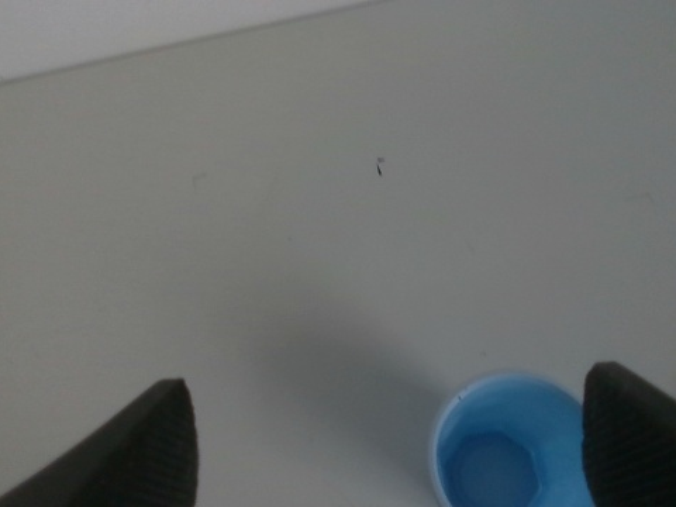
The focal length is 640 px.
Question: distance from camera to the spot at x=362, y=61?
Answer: The camera sees the spot at x=362, y=61 at a depth of 0.436 m.

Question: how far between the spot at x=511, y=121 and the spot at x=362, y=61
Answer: The real-world distance between the spot at x=511, y=121 and the spot at x=362, y=61 is approximately 0.110 m.

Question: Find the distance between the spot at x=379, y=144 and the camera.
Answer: The spot at x=379, y=144 lies at roughly 0.404 m from the camera.

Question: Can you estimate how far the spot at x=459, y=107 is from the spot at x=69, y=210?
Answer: Taking depth into account, the spot at x=69, y=210 and the spot at x=459, y=107 are 0.251 m apart.

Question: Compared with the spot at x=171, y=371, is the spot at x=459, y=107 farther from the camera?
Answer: Yes.

